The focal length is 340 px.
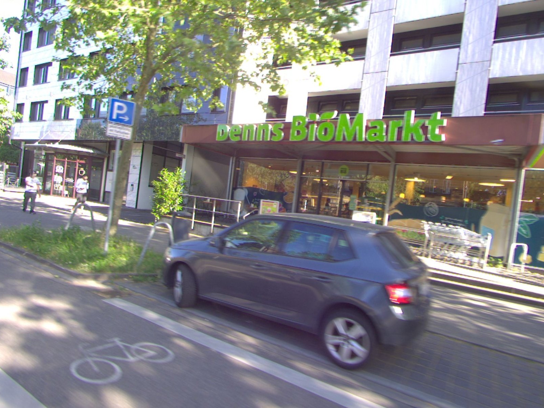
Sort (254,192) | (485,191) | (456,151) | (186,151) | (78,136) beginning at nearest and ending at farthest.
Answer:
(456,151)
(254,192)
(485,191)
(186,151)
(78,136)

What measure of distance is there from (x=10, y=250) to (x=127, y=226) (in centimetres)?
627

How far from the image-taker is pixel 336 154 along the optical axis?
14.1 m

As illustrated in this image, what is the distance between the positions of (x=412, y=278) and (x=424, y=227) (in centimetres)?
964

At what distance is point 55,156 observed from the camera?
24.2 meters

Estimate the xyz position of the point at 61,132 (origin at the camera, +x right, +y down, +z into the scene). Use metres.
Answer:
(-16.01, -5.19, 25.89)

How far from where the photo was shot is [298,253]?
12.4 ft

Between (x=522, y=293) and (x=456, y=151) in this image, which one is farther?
(x=456, y=151)

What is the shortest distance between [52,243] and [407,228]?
10917mm

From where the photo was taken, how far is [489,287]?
26.3 feet

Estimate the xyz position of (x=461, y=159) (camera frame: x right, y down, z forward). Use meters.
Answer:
(6.60, -1.49, 11.63)

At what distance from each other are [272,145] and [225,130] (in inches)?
73.9

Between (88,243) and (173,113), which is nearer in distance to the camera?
(173,113)

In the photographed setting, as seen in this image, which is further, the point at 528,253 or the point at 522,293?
the point at 528,253

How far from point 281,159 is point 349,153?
10.7ft

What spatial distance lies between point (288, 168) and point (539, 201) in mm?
14508

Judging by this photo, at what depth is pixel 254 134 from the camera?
12002mm

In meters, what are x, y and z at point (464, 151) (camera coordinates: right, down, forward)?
(5.41, -1.41, 9.39)

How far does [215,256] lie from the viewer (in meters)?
4.45

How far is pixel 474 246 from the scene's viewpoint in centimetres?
1005

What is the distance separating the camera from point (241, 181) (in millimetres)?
17836

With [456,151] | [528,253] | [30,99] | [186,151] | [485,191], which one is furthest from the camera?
[30,99]

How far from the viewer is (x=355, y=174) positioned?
14.1 meters
